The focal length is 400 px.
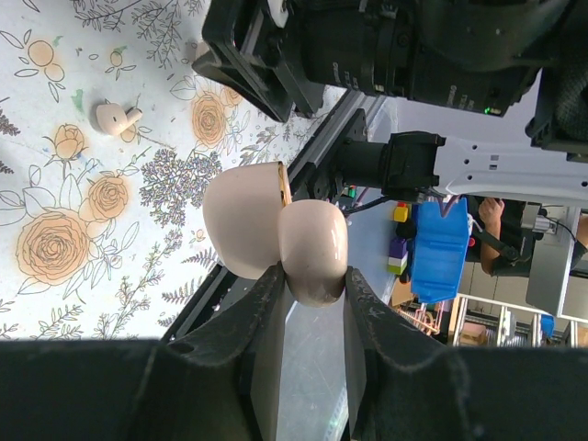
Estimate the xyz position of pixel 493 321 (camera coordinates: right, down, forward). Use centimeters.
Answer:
(208.2, 104.7, 395.7)

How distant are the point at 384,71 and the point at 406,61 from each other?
12mm

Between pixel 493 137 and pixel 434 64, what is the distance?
68.0cm

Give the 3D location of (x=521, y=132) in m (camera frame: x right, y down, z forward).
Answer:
(0.438, -0.169, 0.732)

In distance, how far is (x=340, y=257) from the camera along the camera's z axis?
0.417 feet

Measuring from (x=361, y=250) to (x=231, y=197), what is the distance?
0.61m

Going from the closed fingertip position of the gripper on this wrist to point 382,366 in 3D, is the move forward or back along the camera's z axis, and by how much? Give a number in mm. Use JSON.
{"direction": "back", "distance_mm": 89}

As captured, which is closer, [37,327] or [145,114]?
[37,327]

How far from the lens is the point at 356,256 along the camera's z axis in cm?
70.1

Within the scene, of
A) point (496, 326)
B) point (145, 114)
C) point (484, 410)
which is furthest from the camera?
point (496, 326)

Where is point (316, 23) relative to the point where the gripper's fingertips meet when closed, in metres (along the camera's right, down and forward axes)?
(0.004, -0.116, 0.042)

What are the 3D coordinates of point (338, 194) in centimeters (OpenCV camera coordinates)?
(6.3, -3.6, 54.7)

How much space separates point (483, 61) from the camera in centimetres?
14.4

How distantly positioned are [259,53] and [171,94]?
0.12 m

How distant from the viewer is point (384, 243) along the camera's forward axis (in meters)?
0.87

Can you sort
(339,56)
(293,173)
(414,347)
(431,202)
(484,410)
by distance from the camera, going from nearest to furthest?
(484,410) → (414,347) → (339,56) → (293,173) → (431,202)

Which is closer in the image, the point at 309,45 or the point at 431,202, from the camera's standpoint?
the point at 309,45

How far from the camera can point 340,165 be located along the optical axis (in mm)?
539

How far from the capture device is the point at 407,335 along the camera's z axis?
8.1 centimetres

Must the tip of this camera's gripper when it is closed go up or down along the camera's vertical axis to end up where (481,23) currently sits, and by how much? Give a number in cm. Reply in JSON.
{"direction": "up", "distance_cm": 8.5}

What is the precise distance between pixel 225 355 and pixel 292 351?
47.0 centimetres

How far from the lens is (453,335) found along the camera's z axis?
12.945 feet

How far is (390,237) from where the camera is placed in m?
0.91

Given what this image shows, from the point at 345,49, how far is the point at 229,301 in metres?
0.26

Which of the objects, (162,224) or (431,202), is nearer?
(162,224)

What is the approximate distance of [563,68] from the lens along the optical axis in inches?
5.85

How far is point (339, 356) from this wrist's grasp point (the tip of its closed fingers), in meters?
0.60
